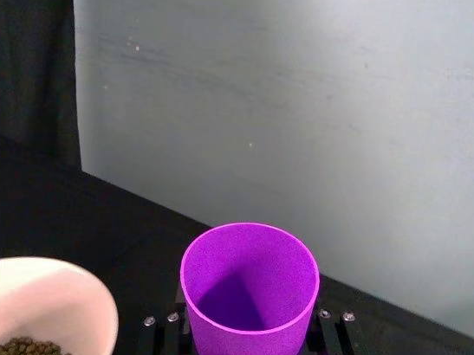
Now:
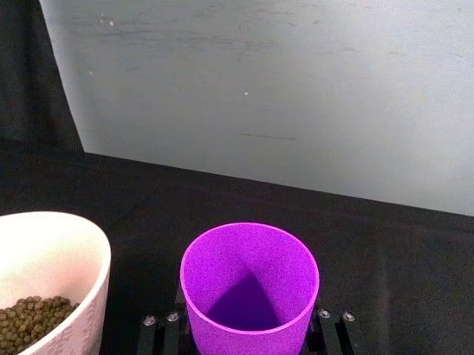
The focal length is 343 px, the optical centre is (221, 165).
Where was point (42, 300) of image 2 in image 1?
[33, 342]
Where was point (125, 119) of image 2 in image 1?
[128, 138]
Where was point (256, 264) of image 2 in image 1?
moved
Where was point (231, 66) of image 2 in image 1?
[242, 116]
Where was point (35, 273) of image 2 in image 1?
[33, 315]
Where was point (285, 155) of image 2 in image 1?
[274, 209]
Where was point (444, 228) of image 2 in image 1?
[412, 332]
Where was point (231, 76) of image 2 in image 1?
[240, 125]
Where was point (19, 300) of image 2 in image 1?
[12, 340]
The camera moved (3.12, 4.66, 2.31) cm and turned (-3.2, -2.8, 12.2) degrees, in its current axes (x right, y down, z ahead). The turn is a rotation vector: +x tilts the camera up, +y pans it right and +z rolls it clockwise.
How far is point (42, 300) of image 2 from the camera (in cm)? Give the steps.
Match in image 1: (33, 342)
Lens distortion: small
Without the rotation = (33, 342) rotated by (3.2, 2.8, -12.2) degrees = (96, 347)
Disparity in x = 96 - 42 = 54 px
Pixels from centre = 96 - 221 = -125 px
Depth = (focal length * move right - pixels from centre * move ahead) / disparity = (343 * 3.12 - (-125) * 2.31) / 54 = (1070.16 - (-288.75)) / 54 = 1358.91 / 54 = 25.2 cm
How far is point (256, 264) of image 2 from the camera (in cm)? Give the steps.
Match in image 1: it moved, so can't triangulate
Depth by eye ~ 16.0 cm
